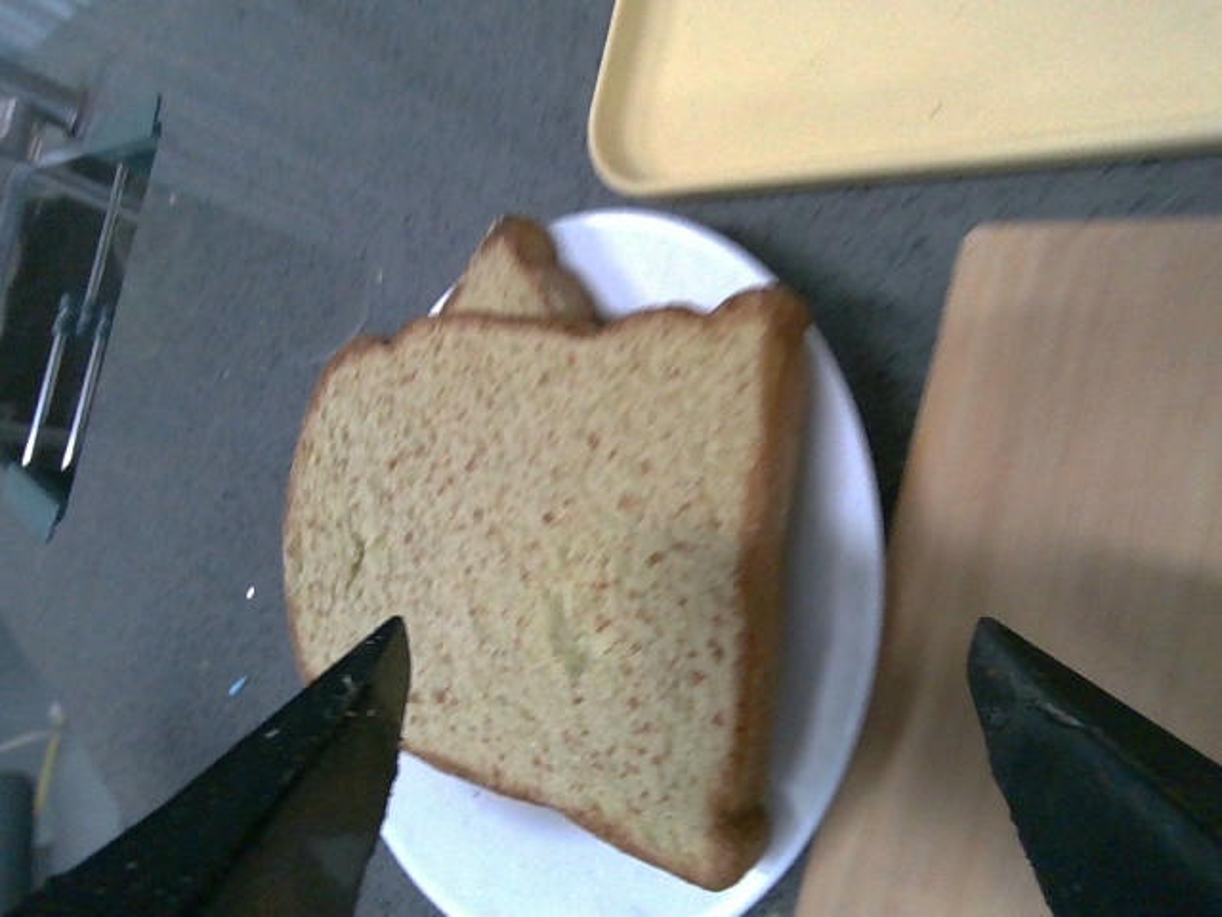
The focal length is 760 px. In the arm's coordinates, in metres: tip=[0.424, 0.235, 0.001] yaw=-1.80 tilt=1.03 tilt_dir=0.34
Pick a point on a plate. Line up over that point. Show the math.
Plate: at (841, 518)
Spot straight below the gripper: (860, 656)
Gap right in the image: about -0.001 m
Gap up in the image: about 0.026 m
Image right, in the arm's axes = (cos(yaw), sin(yaw)) = (cos(-1.80), sin(-1.80)) = (-0.227, -0.974)
Image up, in the arm's axes = (-sin(yaw), cos(yaw)) = (0.974, -0.227)
Move = gap right * image right + gap up * image up = -0.001 * (-0.227, -0.974) + 0.026 * (0.974, -0.227) = (0.026, -0.005) m
Target = tip + move = (0.424, 0.235) + (0.026, -0.005) = (0.450, 0.230) m
Length of the move = sqrt(0.026^2 + (-0.005)^2) = 0.026 m
Lined up to begin with (within 0.02 m)? 0.026 >= 0.02, so no
